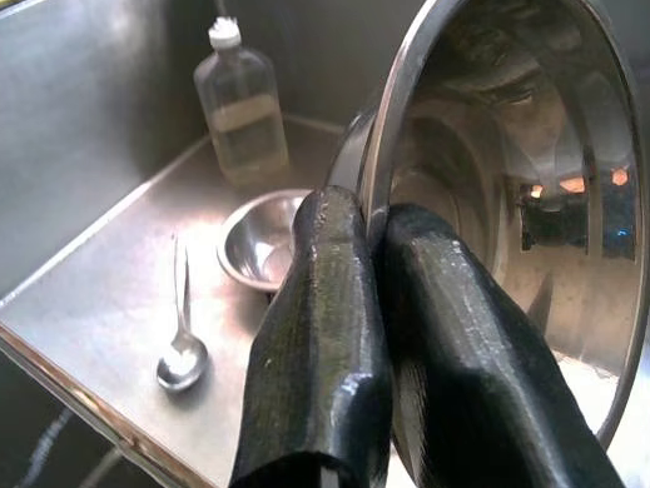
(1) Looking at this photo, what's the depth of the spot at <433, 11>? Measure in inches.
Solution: 3.6 inches
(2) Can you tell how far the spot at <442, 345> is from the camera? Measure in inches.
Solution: 2.4 inches
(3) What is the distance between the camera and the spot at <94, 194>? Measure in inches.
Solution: 20.2 inches
